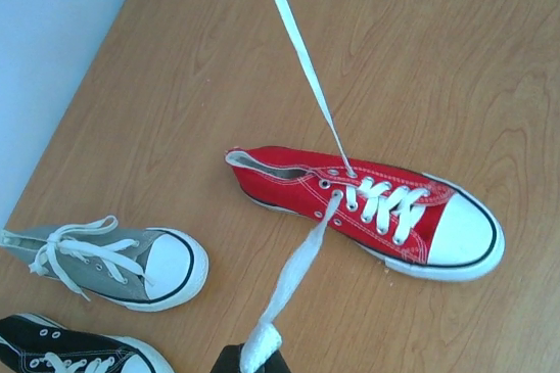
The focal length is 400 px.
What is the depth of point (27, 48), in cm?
52.5
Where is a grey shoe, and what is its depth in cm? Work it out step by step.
Pixel: (151, 269)
Edge pixels: (93, 292), (110, 215)
Apparent span = √((110 − 93)² + (292 − 215)²) = 79 px
Real span ≈ 8.8 cm
Distance from the camera = focal length × real span / apparent span = 400 × 8.8 / 79 = 44.6 cm
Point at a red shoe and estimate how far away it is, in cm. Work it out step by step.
Pixel: (414, 220)
Edge pixels: (233, 167), (503, 251)
Apparent span = √((503 − 233)² + (251 − 167)²) = 283 px
Real span ≈ 24.3 cm
Distance from the camera = focal length × real span / apparent span = 400 × 24.3 / 283 = 34.3 cm
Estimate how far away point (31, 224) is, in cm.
55.1
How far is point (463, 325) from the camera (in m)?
0.339
